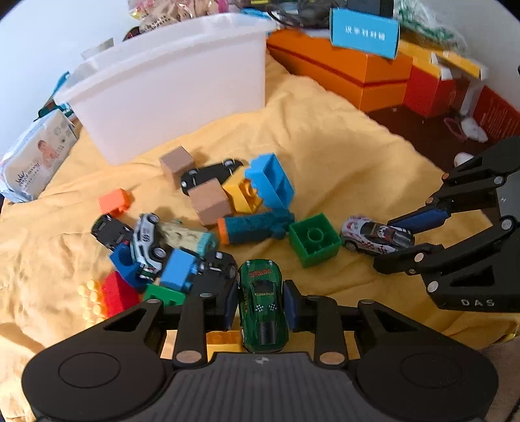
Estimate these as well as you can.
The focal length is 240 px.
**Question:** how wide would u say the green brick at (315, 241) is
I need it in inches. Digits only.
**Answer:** 1.4

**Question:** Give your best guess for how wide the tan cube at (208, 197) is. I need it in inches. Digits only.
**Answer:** 1.1

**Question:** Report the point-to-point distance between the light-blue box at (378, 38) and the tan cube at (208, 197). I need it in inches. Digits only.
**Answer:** 12.3

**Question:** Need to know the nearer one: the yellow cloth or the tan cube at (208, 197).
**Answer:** tan cube

